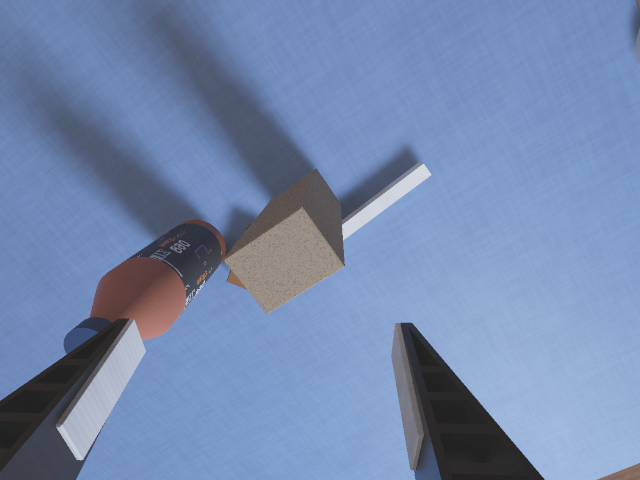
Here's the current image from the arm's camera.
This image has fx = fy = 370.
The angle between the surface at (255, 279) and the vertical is 90°.
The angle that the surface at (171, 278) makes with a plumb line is 0°.
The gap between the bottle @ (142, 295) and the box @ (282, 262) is 0.070 metres.
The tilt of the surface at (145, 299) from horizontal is 64°.
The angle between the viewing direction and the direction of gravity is 18°.
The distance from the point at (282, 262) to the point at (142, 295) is 0.115 metres.
